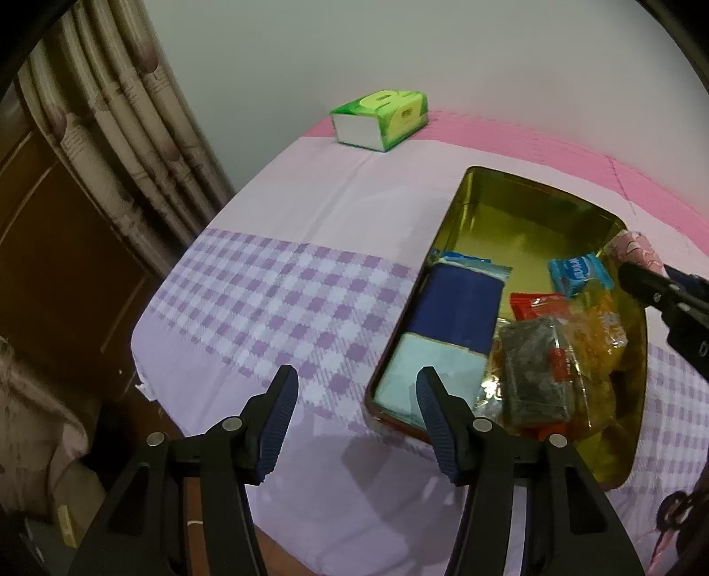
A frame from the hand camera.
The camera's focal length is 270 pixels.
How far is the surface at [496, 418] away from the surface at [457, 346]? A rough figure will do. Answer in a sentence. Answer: From the surface at [496, 418] to the surface at [457, 346] it is 51mm.
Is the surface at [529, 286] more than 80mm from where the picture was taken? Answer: yep
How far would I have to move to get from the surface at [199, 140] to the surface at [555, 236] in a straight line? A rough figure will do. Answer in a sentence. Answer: Measured in 3D, the distance from the surface at [199, 140] to the surface at [555, 236] is 993mm.
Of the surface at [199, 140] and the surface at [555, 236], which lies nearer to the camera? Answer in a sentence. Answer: From the camera's viewpoint, the closer of the surface at [199, 140] and the surface at [555, 236] is the surface at [555, 236].
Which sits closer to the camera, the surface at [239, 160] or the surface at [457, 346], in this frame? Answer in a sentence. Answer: Depth-wise, of the surface at [239, 160] and the surface at [457, 346], the nearer is the surface at [457, 346].
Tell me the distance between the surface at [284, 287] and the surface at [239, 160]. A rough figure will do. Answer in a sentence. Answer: A string stretched from the surface at [284, 287] to the surface at [239, 160] would measure 745mm.
